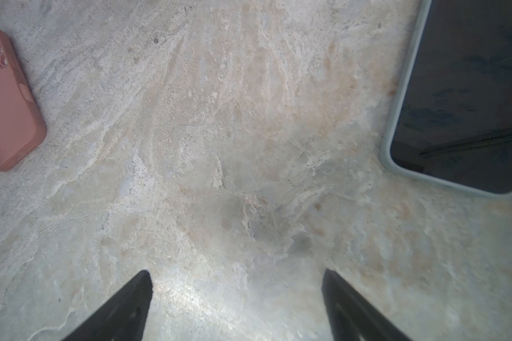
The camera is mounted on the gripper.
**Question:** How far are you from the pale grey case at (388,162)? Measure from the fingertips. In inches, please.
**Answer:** 4.8 inches

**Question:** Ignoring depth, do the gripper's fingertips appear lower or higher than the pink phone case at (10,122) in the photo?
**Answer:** lower

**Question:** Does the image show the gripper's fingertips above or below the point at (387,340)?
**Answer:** above

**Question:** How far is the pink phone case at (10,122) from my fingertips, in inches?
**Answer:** 11.4 inches

